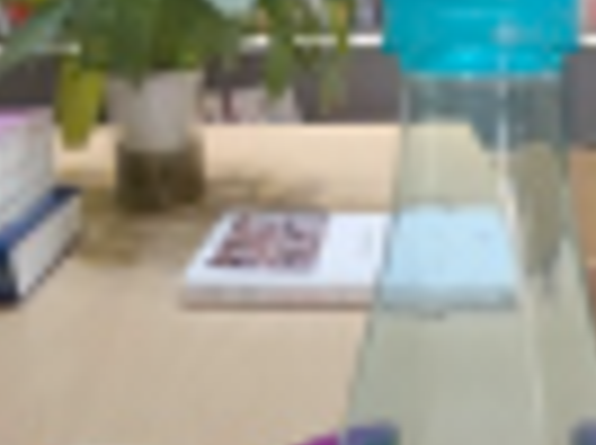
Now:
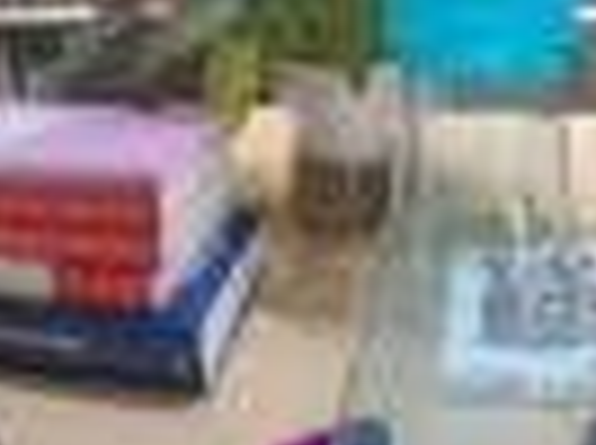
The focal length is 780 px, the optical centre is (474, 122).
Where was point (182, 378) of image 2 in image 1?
[2, 289]
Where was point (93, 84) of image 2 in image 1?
out of view
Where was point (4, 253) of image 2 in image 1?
out of view
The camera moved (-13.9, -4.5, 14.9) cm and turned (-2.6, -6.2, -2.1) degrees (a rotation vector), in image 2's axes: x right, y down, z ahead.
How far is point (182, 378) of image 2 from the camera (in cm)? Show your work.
Match in image 1: (2, 289)
Lens distortion: too large to triangulate
Depth by eye ≈ 36.5 cm
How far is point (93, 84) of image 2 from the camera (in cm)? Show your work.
Match in image 1: out of view, so can't triangulate
Depth by eye ≈ 206.8 cm
